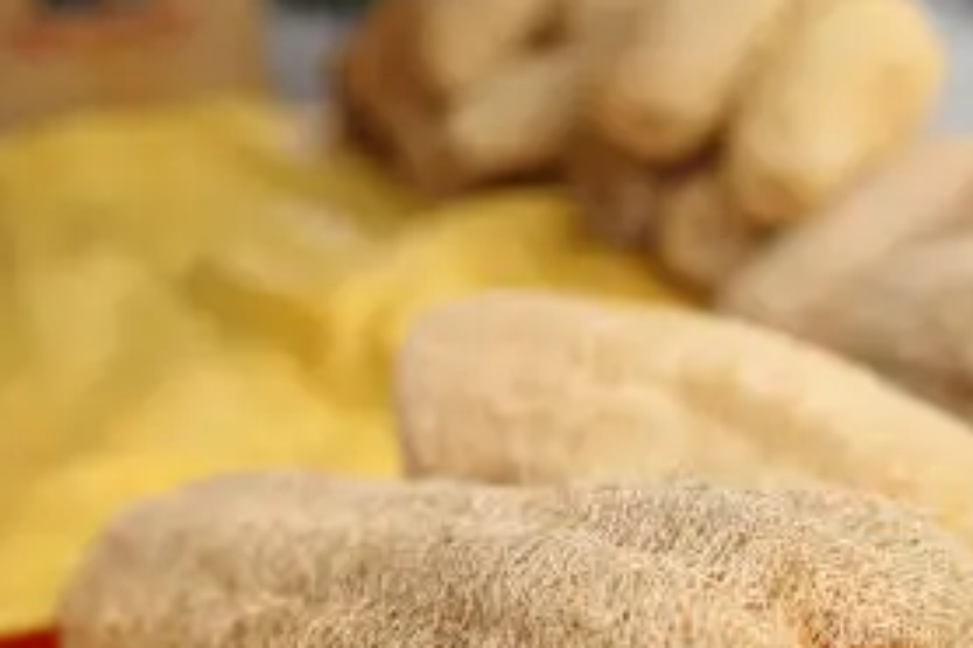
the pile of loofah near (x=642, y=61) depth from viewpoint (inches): 56
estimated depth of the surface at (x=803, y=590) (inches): 32
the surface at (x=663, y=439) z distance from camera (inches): 40
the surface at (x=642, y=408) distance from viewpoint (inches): 40
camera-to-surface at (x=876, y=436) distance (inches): 39
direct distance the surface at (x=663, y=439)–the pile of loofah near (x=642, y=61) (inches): 19
